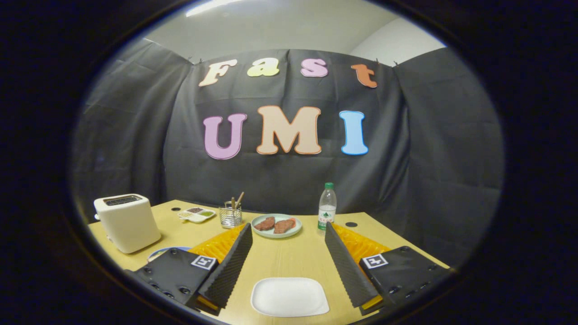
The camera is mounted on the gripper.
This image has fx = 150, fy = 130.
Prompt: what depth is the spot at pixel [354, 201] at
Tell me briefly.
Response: The depth of the spot at pixel [354, 201] is 80.8 cm.

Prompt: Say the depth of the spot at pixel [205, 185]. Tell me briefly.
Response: The depth of the spot at pixel [205, 185] is 85.4 cm.

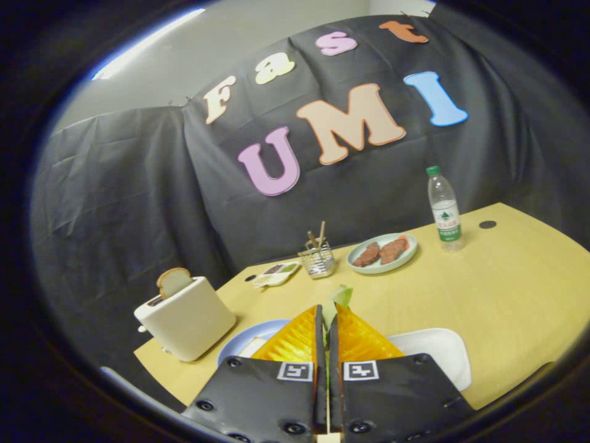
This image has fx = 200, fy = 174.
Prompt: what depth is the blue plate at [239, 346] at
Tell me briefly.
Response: The depth of the blue plate at [239, 346] is 34.0 cm.

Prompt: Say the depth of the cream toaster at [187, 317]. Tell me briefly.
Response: The depth of the cream toaster at [187, 317] is 35.9 cm.

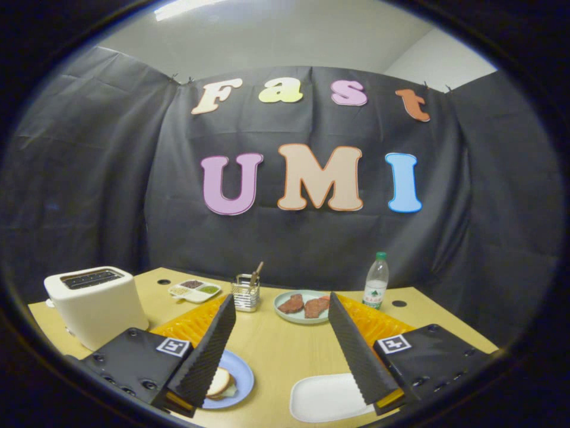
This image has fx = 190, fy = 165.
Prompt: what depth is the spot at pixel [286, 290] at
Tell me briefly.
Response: The depth of the spot at pixel [286, 290] is 71.0 cm.

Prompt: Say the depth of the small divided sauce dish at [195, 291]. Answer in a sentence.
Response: The depth of the small divided sauce dish at [195, 291] is 59.6 cm.

